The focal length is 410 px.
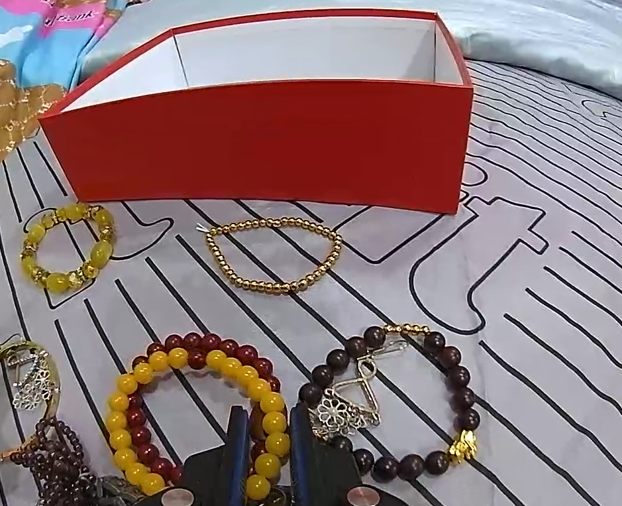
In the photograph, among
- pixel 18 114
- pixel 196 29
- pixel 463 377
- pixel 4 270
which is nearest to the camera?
pixel 463 377

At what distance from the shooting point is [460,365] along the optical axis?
138 mm

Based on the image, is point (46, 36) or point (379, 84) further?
point (46, 36)

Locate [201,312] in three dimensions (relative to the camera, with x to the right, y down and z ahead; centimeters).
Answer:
(-4.5, 2.4, 16.4)

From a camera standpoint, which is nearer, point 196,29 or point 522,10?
point 196,29

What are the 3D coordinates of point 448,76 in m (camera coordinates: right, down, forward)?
(0.085, -0.110, 0.226)

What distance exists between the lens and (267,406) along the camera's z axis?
0.120 meters

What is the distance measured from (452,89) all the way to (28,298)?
0.226m

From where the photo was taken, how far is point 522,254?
0.173 m

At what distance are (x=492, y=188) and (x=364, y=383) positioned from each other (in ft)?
0.446

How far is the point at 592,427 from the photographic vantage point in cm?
11.3

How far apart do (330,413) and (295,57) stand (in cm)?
29.4

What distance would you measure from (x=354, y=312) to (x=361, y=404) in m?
0.039

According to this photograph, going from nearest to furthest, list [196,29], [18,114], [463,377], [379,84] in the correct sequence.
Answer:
[463,377] → [379,84] → [196,29] → [18,114]

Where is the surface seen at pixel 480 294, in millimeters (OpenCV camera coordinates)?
(70, 15, 159)

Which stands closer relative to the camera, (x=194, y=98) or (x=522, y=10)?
(x=194, y=98)

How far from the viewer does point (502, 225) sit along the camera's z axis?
18.8 centimetres

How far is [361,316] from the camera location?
157mm

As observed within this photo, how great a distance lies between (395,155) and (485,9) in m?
0.454

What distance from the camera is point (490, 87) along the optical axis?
1.018 feet

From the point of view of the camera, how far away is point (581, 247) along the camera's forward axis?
0.174 meters

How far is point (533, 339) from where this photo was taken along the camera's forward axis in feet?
0.465

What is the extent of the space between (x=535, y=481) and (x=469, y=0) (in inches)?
24.63
